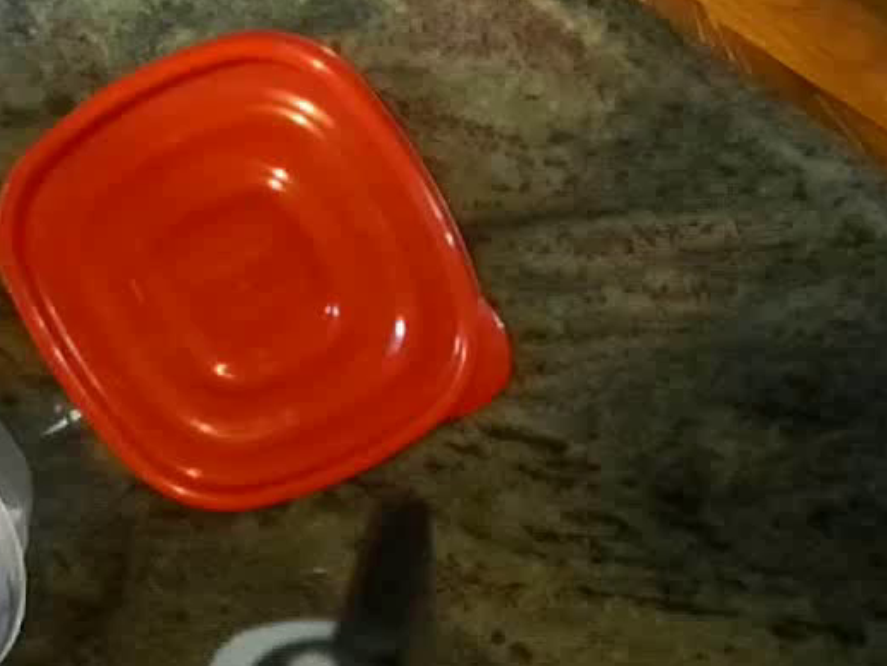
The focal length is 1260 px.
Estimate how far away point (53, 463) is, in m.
0.49
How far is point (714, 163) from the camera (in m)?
0.42
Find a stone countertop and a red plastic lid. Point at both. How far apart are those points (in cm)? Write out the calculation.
Stone countertop: at (776, 365), depth ≈ 44.5 cm
Red plastic lid: at (245, 278), depth ≈ 45.0 cm
Difference across the image ≈ 19.2 cm
Depth difference = 45.0 − 44.5 = 0.5 cm
Total distance = √(difference across the image² + depth difference²) = √(19.2² + 0.5²) = 19.2 cm
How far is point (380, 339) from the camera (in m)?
0.45
